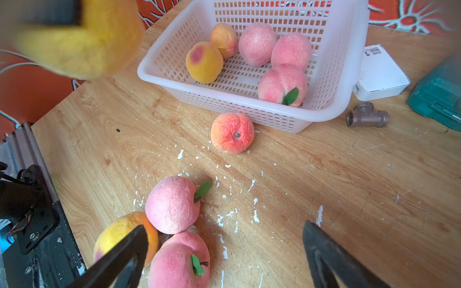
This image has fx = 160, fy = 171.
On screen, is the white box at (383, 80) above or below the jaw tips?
Above
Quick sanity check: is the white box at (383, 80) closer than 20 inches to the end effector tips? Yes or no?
Yes
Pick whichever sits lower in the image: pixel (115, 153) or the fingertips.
The fingertips
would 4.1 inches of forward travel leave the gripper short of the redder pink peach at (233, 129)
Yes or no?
Yes
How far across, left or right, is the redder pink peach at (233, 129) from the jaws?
0.4 inches right
